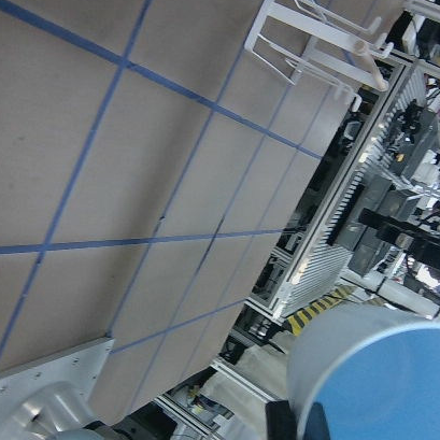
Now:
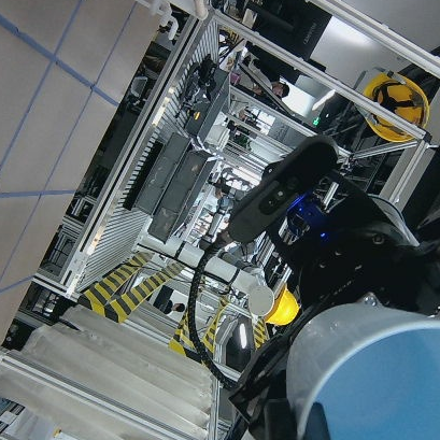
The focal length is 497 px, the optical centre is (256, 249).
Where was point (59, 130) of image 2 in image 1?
[270, 184]
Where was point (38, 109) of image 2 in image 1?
[254, 170]
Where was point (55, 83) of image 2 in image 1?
[267, 149]
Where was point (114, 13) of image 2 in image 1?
[317, 88]
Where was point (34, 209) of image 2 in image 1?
[249, 245]
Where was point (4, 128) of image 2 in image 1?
[229, 186]
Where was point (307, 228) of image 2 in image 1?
moved
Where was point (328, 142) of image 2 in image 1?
moved
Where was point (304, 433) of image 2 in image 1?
on the gripper
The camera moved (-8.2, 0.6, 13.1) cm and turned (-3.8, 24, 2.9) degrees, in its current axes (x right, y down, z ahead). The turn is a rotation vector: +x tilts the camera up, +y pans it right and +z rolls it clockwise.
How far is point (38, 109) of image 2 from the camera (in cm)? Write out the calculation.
Same point in image 1: (254, 170)
Lens distortion: small
Corrected for the turn = (254, 170) rotated by (3.8, -24, -2.9) degrees = (25, 132)
Disparity in y = 132 - 109 = 23 px
Pixels from centre = 132 - 249 = -117 px
Depth = (focal length * move down - pixels from centre * move ahead) / disparity = (497 * 0.6 - (-117) * 13.1) / 23 = (298.2 - (-1532.7)) / 23 = 1830.9 / 23 = 79.6 cm
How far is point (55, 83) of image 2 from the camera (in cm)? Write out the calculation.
Same point in image 1: (267, 149)
Lens distortion: small
Corrected for the turn = (267, 149) rotated by (3.8, -24, -2.9) degrees = (39, 109)
Disparity in y = 109 - 83 = 26 px
Pixels from centre = 109 - 249 = -140 px
Depth = (focal length * move down - pixels from centre * move ahead) / disparity = (497 * 0.6 - (-140) * 13.1) / 26 = (298.2 - (-1834)) / 26 = 2132.2 / 26 = 82.0 cm
